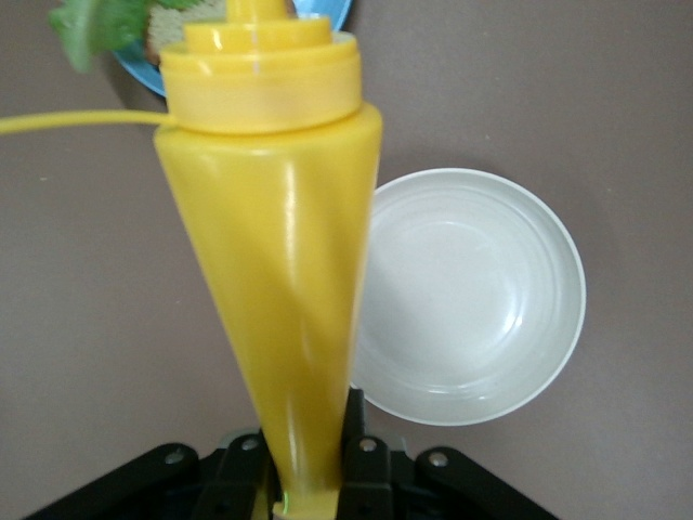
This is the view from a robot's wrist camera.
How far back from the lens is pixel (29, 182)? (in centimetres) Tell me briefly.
Pixel (29, 182) has a depth from the camera of 35.0 centimetres.
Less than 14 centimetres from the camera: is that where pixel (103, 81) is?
No.
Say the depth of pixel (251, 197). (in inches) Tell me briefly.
Pixel (251, 197) appears at a camera distance of 2.9 inches.
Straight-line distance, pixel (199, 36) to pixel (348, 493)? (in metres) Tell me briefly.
As the crow flies, pixel (199, 36) to pixel (348, 493) is 0.094 metres.
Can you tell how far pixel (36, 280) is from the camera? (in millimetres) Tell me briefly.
Seen from the camera, pixel (36, 280) lies at a depth of 368 millimetres.
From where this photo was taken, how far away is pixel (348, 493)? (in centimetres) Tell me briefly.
The depth of pixel (348, 493) is 9.1 centimetres.
